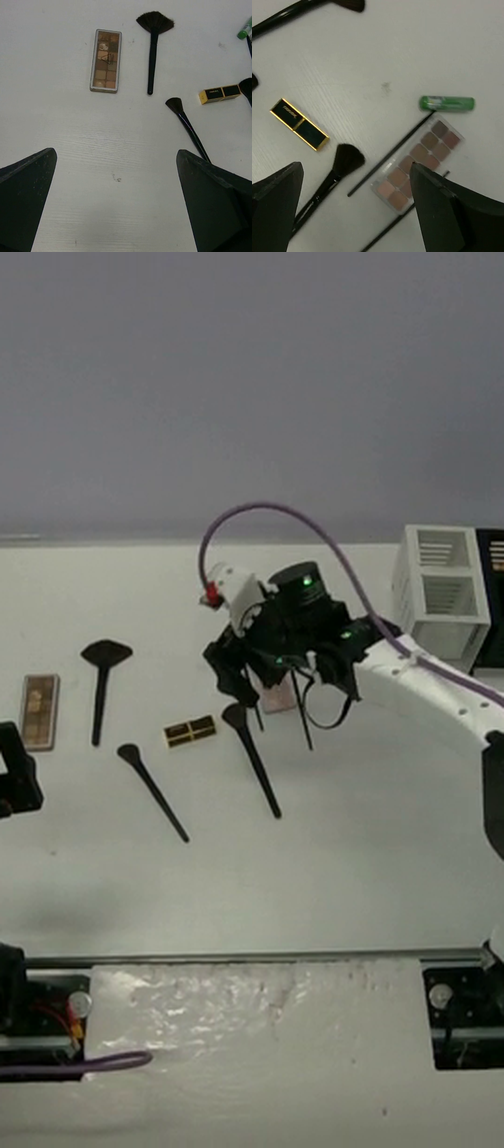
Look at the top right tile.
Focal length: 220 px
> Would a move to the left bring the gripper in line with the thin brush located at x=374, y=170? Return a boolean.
False
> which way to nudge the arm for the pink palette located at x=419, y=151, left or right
Right!
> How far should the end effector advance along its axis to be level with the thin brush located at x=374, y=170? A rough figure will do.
Close to 7 centimeters.
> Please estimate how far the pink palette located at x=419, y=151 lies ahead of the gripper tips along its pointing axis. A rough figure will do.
Estimated 9 centimeters.
